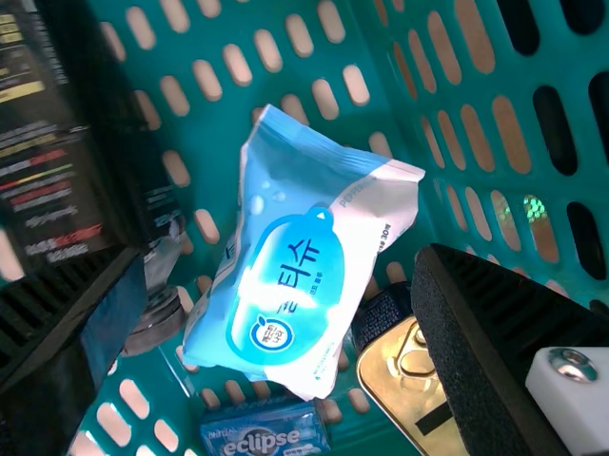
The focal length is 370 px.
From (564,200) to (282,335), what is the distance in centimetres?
12.4

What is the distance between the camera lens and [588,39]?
0.078 m

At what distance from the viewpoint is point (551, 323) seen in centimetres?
7.7

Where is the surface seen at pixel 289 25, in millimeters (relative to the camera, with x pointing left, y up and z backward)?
(8, 103, -193)

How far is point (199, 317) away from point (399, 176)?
0.121 meters

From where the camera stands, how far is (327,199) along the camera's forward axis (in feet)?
0.529

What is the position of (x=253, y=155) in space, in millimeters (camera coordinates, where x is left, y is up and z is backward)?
(22, 29, -161)

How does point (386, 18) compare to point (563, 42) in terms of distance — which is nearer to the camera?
point (563, 42)

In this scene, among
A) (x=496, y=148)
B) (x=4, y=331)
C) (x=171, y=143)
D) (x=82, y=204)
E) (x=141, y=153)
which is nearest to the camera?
(x=4, y=331)

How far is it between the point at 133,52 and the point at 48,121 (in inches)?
2.96

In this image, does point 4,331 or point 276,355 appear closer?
point 4,331

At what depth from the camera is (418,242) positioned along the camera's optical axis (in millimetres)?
218

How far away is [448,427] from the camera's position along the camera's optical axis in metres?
0.193

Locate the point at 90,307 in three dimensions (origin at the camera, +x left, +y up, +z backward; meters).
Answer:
(0.050, -0.020, -0.085)

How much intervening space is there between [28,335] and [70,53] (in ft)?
0.403

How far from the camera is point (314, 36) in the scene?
0.194m

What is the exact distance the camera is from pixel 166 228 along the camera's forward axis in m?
0.175

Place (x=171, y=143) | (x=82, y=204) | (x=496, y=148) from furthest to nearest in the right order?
(x=171, y=143)
(x=82, y=204)
(x=496, y=148)

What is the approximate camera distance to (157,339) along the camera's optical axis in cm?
18.4

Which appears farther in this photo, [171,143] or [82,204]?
[171,143]

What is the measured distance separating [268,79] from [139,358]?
7.08 inches

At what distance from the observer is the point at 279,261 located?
162mm
